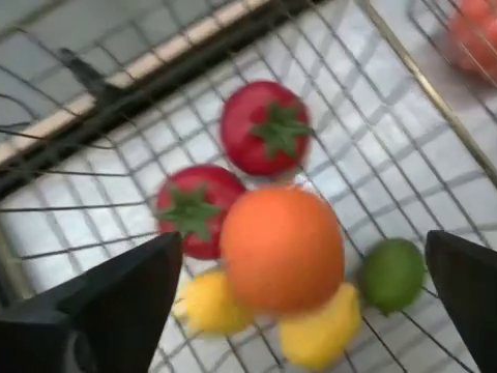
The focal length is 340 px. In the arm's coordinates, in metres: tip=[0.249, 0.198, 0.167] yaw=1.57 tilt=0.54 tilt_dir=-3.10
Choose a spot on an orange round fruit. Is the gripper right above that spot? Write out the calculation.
Orange round fruit: at (281, 249)
Spot straight below the gripper: (296, 250)
Gap right in the picture ≈ -0.008 m
Gap up in the picture ≈ 0.001 m
Picture right, in the arm's axes = (cos(yaw), sin(yaw)) = (cos(1.57), sin(1.57)) = (0.001, 1.000)
Picture up, in the arm's axes = (-sin(yaw), cos(yaw)) = (-1.000, 0.001)
Move = gap right · picture right + gap up · picture up = -0.008 · (0.001, 1.000) + 0.001 · (-1.000, 0.001) = (-0.001, -0.008) m
Target = tip + move = (0.249, 0.198) + (-0.001, -0.008) = (0.248, 0.190) m
Length of the move = √((-0.001)² + (-0.008)²) = 0.008 m
Lined up (within 0.02 m)? 0.008 < 0.02, so yes
